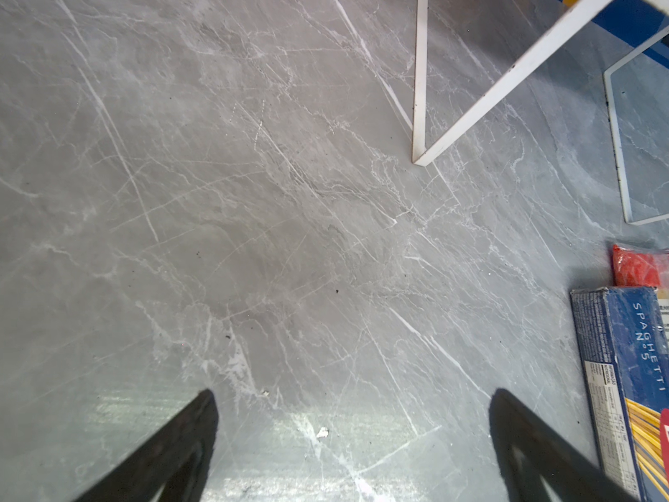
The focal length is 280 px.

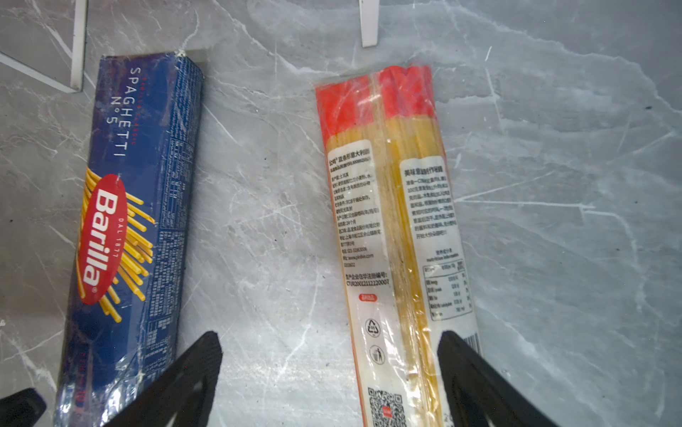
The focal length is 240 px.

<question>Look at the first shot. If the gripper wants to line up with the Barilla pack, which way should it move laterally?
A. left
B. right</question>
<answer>B</answer>
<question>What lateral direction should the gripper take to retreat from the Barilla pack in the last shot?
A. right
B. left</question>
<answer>A</answer>
